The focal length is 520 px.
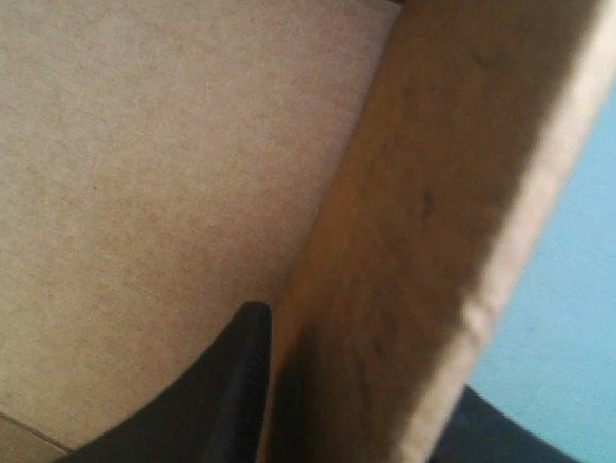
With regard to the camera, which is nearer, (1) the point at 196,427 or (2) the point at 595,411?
(1) the point at 196,427

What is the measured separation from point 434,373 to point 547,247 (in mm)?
183

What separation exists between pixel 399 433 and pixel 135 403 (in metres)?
0.16

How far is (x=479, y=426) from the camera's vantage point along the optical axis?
7.4cm

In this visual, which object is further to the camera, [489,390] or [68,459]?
[489,390]

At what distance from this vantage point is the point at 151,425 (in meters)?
0.07

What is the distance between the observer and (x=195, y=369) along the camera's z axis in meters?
0.09

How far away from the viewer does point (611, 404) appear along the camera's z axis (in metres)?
0.23

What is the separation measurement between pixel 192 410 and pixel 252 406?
0.074 feet

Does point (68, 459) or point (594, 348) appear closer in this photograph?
point (68, 459)

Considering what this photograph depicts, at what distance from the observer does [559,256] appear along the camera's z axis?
225 mm

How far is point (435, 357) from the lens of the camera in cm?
6.6

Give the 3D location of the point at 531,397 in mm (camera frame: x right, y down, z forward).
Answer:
(96, 71, 230)

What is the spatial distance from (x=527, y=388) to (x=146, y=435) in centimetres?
20.1

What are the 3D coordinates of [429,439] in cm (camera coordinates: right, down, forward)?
(1.5, 2.5, 6.5)

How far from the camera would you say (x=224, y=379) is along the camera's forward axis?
0.09 m

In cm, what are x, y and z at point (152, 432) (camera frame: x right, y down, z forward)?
(-2.1, 2.7, 7.1)

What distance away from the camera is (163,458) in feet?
0.21

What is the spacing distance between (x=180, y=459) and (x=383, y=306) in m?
0.04

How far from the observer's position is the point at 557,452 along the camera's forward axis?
0.223 ft
